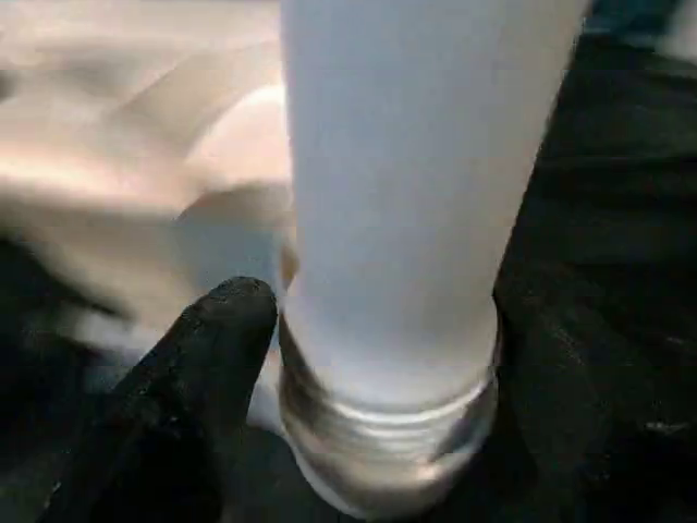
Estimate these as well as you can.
Looking through the camera, the point at <679, 240> is about 22.6 cm away.
The image puts the point at <680, 217> at a depth of 24.0 cm.
The distance separating the point at <679, 240> and the point at <547, 260> is roughly 7.9 cm.
By my estimate, the point at <547, 260> is 21.2 cm from the camera.
By my estimate, the point at <577, 254> is 21.7 cm from the camera.
The point at <577, 254> lies at a distance from the point at <680, 217> of about 7.7 cm.
